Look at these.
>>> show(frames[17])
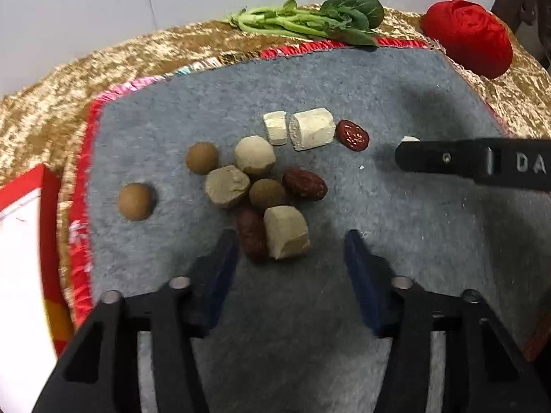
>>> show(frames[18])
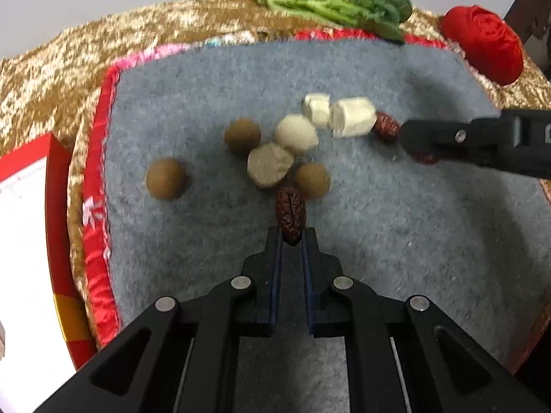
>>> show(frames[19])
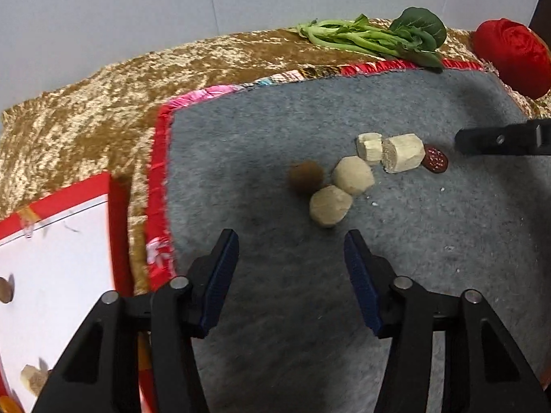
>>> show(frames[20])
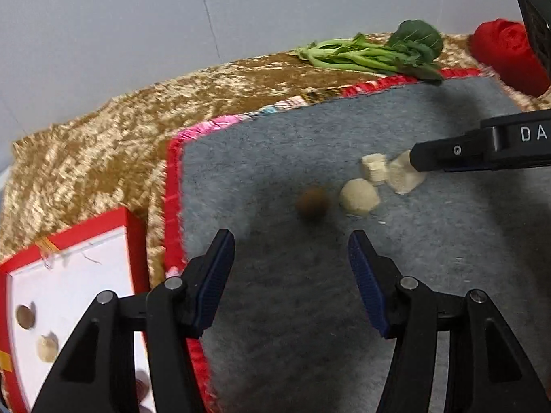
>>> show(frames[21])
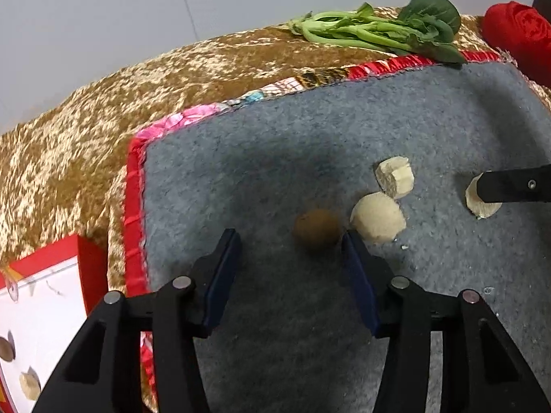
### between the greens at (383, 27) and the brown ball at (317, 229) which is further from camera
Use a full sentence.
Between the greens at (383, 27) and the brown ball at (317, 229), the object deeper in the scene is the greens.

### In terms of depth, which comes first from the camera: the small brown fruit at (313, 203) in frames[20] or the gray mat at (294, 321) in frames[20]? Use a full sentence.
Checking the small brown fruit at (313, 203) in frames[20] against the gray mat at (294, 321) in frames[20], the one with less depth is the gray mat.

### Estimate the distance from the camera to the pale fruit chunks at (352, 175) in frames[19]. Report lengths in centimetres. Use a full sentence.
The estimated depth of the pale fruit chunks at (352, 175) in frames[19] from the camera is 15.9 cm.

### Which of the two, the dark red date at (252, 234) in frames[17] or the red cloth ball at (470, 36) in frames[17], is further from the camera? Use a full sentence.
Of the dark red date at (252, 234) in frames[17] and the red cloth ball at (470, 36) in frames[17], the one with the larger depth is the red cloth ball.

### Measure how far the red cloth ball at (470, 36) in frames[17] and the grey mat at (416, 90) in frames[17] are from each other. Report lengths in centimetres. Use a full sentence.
The distance of the red cloth ball at (470, 36) in frames[17] from the grey mat at (416, 90) in frames[17] is about 17.6 cm.

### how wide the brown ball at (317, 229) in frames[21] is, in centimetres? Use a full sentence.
The brown ball at (317, 229) in frames[21] is roughly 2.3 cm across.

